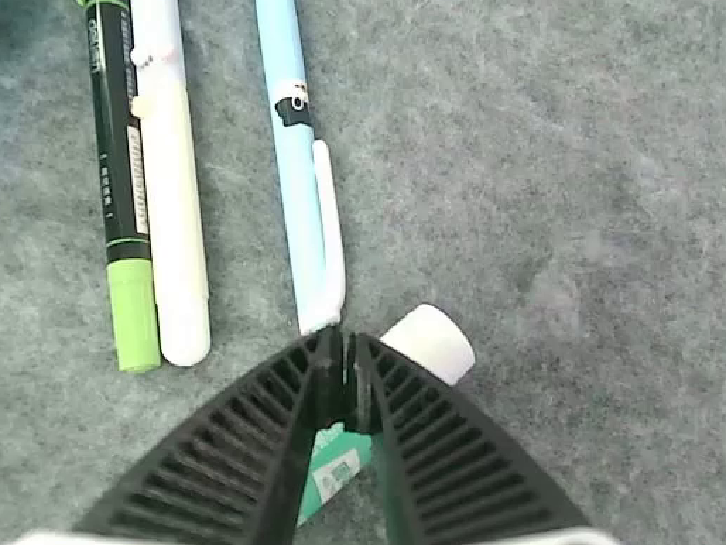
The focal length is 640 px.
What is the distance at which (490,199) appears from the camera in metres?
0.180

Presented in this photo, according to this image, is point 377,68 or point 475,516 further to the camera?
point 377,68

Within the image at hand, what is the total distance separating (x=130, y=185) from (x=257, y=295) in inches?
1.60

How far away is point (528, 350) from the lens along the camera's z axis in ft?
0.558

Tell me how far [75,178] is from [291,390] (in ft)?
0.293

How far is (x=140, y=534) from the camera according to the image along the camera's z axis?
82 mm

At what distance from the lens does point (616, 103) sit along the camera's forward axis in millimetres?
195

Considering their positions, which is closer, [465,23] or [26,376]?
[26,376]

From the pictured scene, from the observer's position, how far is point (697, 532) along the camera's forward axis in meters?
0.164

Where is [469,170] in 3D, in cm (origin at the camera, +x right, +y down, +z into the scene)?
(3.1, -2.9, 18.2)

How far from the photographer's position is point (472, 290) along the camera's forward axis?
0.172m

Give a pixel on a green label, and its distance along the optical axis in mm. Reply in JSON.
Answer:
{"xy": [425, 342], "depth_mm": 142}

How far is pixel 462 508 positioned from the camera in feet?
0.284

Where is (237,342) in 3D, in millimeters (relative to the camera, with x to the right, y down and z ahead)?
(-31, 17, 160)

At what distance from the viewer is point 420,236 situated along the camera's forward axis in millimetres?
174

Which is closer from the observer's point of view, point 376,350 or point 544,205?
point 376,350

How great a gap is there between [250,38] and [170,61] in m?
0.028

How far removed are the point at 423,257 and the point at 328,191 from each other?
3.1 cm
